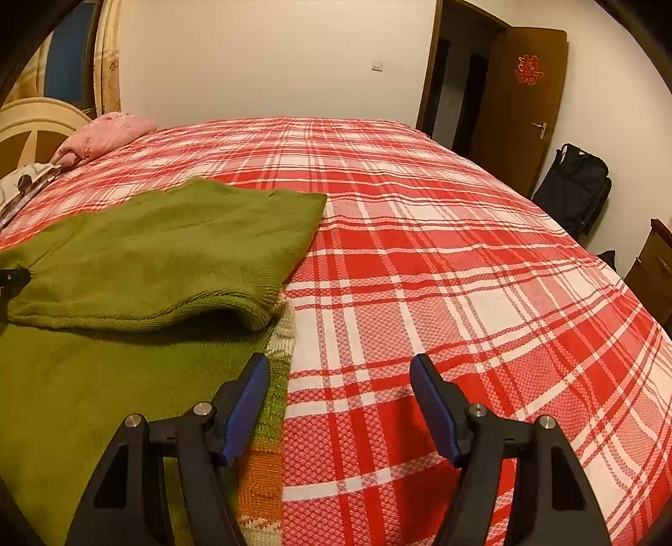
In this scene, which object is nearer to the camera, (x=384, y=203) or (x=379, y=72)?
(x=384, y=203)

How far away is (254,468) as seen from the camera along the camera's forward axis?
82 millimetres

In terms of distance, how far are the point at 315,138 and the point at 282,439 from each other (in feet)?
2.102

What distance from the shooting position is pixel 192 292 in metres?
0.129

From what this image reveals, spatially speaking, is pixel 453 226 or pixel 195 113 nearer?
pixel 453 226

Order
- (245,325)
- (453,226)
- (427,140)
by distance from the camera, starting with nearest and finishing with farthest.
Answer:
(245,325) < (453,226) < (427,140)

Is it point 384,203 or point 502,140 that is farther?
point 502,140

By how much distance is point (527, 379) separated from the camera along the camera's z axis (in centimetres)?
12.3

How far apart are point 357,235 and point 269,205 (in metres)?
0.086

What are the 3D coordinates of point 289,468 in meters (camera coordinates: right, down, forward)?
(-0.021, 0.076, 0.088)

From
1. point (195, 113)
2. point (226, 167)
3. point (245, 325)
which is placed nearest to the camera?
point (245, 325)

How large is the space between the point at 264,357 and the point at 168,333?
67mm

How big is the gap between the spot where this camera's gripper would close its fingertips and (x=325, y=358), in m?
0.010

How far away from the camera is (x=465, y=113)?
112.77 inches

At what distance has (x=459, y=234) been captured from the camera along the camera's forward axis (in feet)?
0.848

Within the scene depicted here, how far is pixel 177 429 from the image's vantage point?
0.192 ft

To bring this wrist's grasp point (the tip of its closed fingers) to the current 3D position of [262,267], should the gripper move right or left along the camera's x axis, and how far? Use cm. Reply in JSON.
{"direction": "left", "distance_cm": 4.8}

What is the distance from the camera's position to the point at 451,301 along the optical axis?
176mm

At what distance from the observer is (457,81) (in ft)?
8.487

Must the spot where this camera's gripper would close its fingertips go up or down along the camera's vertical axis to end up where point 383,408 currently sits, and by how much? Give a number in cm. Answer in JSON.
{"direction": "down", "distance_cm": 2.2}

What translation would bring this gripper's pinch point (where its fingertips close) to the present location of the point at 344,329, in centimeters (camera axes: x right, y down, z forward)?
(0.2, -1.2, 2.1)

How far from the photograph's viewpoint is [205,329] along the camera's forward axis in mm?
129

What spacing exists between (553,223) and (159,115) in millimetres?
2321

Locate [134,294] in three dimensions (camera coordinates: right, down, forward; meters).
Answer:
(-0.137, 0.003, 0.133)

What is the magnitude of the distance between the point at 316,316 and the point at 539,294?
0.201 m

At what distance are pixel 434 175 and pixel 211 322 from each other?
0.451 metres

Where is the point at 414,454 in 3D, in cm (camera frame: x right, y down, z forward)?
(3.4, 7.5, 9.6)
